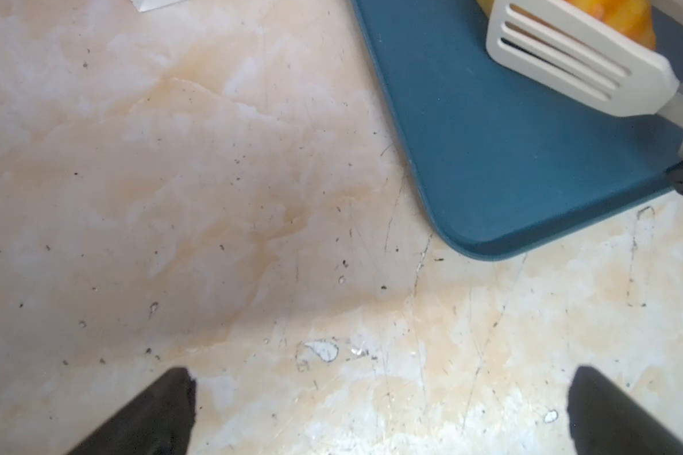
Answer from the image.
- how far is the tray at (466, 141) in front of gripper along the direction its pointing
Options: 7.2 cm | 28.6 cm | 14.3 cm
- 14.3 cm
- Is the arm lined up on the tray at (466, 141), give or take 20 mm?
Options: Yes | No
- No
